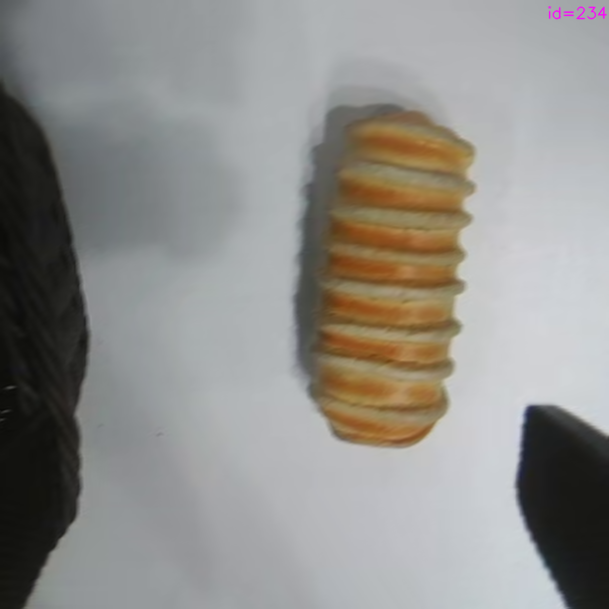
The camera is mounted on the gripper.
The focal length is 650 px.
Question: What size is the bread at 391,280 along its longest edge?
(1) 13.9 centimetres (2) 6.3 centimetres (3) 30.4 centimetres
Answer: 1

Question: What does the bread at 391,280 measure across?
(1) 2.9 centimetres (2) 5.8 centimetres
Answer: 2

